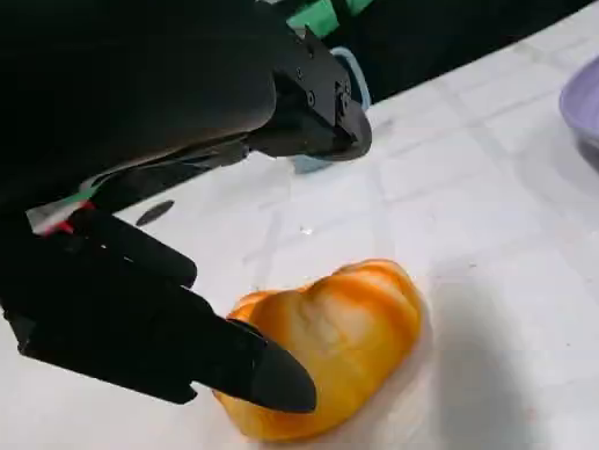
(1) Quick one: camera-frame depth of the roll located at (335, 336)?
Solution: 18.2 cm
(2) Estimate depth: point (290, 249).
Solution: 34.2 cm
